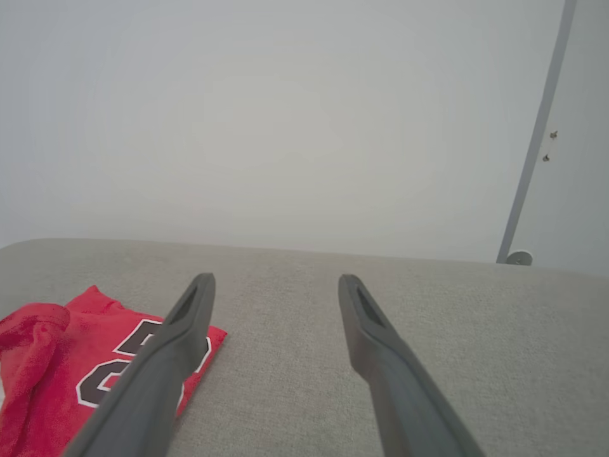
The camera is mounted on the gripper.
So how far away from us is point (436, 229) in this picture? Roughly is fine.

Approximately 58 centimetres.

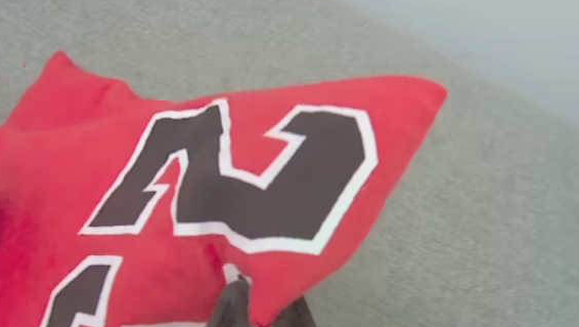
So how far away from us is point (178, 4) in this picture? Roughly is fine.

Approximately 30 centimetres.

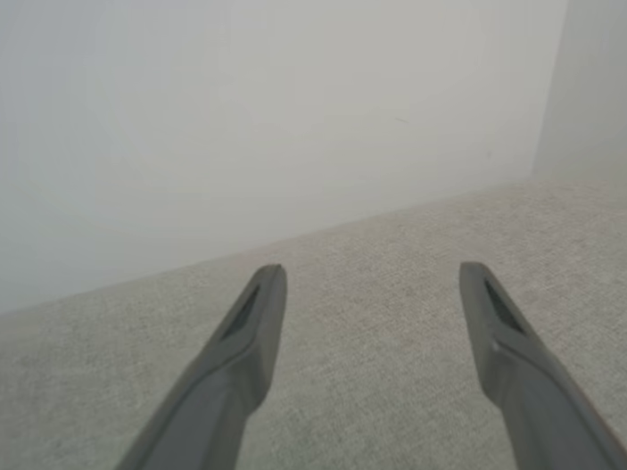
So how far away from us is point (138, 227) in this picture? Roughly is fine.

Approximately 40 centimetres.

